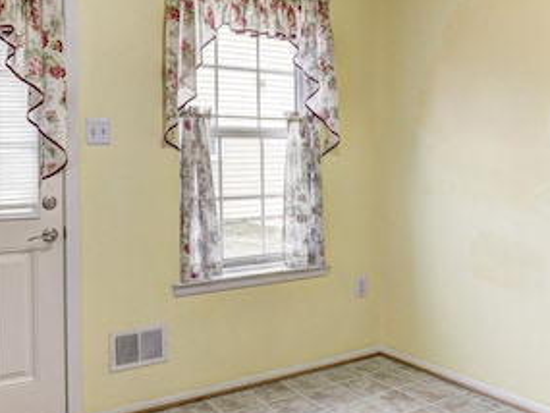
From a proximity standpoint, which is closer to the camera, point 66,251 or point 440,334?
point 66,251

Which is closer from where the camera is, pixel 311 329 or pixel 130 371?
pixel 130 371

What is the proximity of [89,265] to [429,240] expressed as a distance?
6.29 feet

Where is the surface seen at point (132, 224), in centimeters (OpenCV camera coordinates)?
(-71, 9, 291)

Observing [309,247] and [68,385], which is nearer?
[68,385]

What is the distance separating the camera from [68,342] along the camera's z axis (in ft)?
9.04

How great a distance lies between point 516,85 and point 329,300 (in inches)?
62.1

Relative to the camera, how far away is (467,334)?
336cm

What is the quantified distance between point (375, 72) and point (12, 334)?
254 cm

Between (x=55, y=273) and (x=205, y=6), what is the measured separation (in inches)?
59.2

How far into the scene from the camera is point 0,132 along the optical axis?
253cm

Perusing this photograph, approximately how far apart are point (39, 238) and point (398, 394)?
1.98 m

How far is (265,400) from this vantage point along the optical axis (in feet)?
10.4

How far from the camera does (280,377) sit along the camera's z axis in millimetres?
3445

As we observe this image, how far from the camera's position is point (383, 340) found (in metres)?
3.88

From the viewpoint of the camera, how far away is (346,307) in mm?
3711

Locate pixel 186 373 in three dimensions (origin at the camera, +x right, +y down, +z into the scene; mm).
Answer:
(-463, 849, 3123)

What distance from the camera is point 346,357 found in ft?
12.2

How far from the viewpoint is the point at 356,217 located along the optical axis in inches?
147

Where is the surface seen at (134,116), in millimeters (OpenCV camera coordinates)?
(-694, -442, 2866)

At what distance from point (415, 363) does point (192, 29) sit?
230 cm
